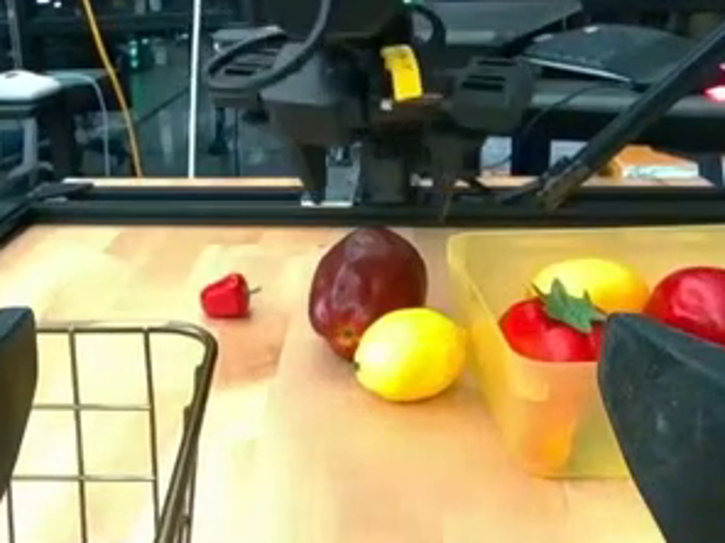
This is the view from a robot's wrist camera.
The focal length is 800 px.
Question: How wide does the hand have to open to take the lemon @ [412, 341], in meters? Format: JSON
Answer: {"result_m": 0.061}

Question: Of the two, the basket @ [86, 539] and the lemon @ [412, 341], which one is farther back? Format: JSON
Answer: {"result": "lemon"}

Question: Depth estimate for the tomato @ [713, 304], please. Measure in meters. Format: JSON
Answer: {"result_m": 0.416}

